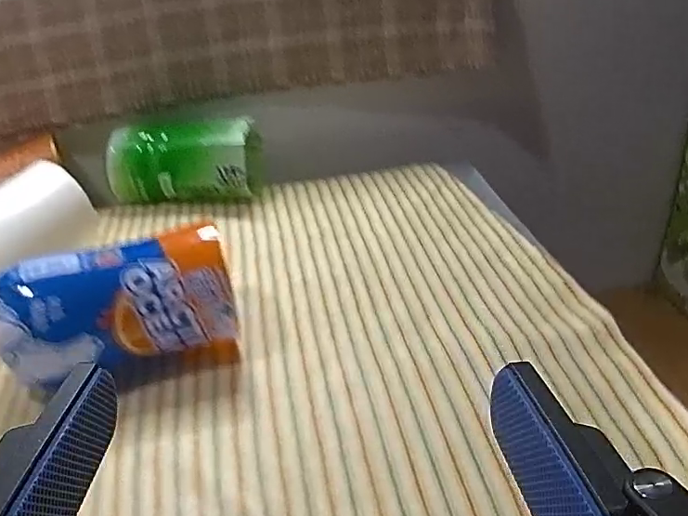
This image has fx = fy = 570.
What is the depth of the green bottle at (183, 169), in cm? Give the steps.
Physical span ≈ 5.8 cm
Endpoints: (182, 122), (185, 200)
Span in the image = sqrt((185 - 182)^2 + (200 - 122)^2) = 78 px
Distance = focal length * physical span / span in the image = 570 * 5.8 / 78 = 42.4 cm
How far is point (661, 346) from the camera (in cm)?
56.1
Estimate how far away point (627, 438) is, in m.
0.211
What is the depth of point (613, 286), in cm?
64.8
